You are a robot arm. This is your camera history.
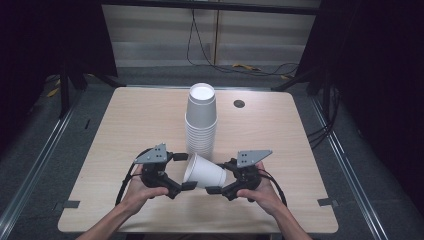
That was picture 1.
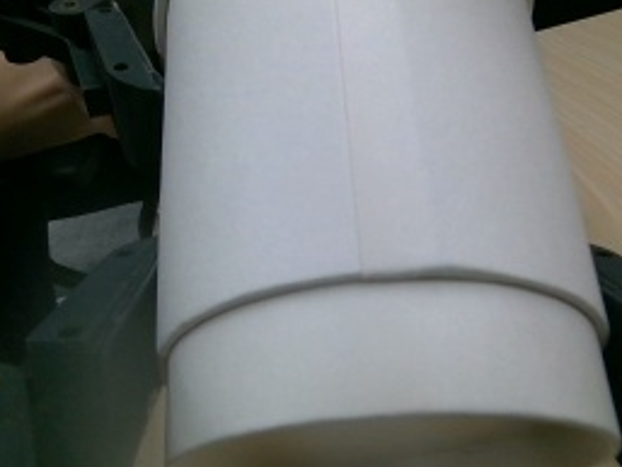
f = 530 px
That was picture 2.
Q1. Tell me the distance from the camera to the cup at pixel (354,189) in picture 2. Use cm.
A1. 5.4

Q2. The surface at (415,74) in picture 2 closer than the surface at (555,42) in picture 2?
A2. yep

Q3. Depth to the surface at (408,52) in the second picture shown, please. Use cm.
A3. 6.1

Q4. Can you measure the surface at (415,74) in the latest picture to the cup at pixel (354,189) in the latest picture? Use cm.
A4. 1.7

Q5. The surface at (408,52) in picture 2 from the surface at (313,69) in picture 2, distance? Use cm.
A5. 1.1

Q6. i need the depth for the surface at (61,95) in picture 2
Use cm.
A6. 31.3

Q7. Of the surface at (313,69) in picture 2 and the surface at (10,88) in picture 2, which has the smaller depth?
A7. surface at (313,69) in picture 2

